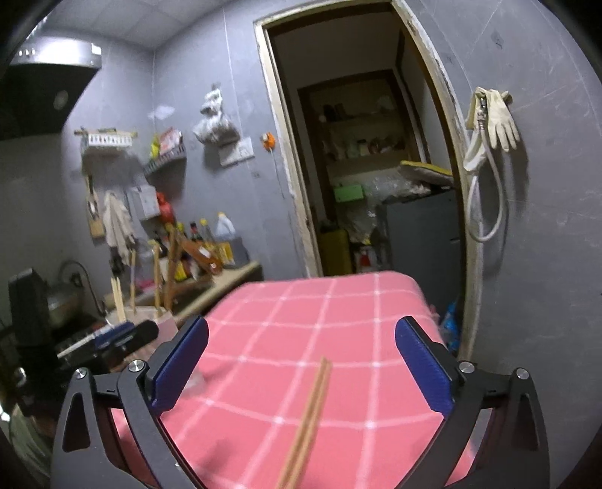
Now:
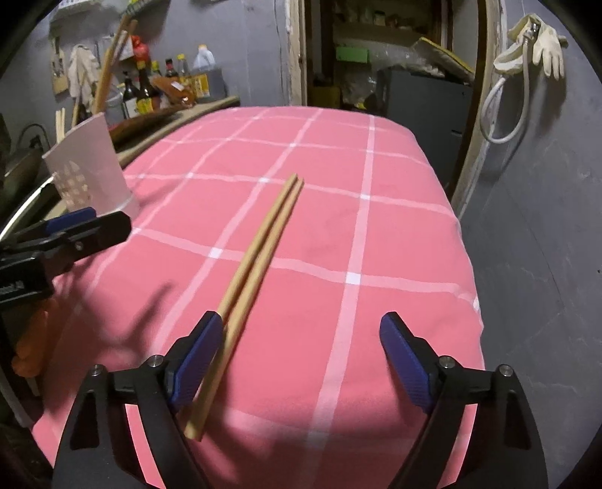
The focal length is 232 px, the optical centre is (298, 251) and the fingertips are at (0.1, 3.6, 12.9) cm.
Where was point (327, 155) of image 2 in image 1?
[345, 333]
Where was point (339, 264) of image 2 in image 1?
[361, 416]
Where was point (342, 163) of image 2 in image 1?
[357, 337]
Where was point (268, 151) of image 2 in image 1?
[300, 334]
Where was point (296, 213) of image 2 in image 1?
[330, 389]
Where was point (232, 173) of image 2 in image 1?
[277, 358]
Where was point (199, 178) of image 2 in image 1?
[252, 361]
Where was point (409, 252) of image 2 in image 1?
[410, 398]
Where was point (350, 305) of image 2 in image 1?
[371, 440]
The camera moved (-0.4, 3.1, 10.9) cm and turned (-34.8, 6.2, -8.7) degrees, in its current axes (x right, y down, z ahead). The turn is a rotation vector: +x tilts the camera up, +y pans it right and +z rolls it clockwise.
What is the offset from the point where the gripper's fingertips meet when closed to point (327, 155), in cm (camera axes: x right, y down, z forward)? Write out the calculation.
Same point in image 1: (345, 333)
Lens distortion: too large to triangulate
Depth by eye ≈ 27.5 cm
Right of the camera ≈ 3.7 cm
Down from the camera ≈ -12.1 cm
Offset = (right, down, depth) − fingertips = (3.7, -12.1, 27.5) − (0.1, 3.6, 12.9) = (3.6, -15.7, 14.6) cm
Between the fingers? no
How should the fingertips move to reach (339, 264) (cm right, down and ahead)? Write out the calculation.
Same point in image 1: (361, 416)
Lens distortion: too large to triangulate
Depth by eye ≈ 16.0 cm
Right of the camera = (x − centre x) × depth / focal length = (339 − 298) × 16.0 / 232 = 2.8 cm
Down from the camera = (y − centre y) × depth / focal length = (264 − 251) × 16.0 / 232 = 0.9 cm
Offset = (right, down, depth) − fingertips = (2.8, 0.9, 16.0) − (0.1, 3.6, 12.9) = (2.7, -2.7, 3.1) cm
Between the fingers? no
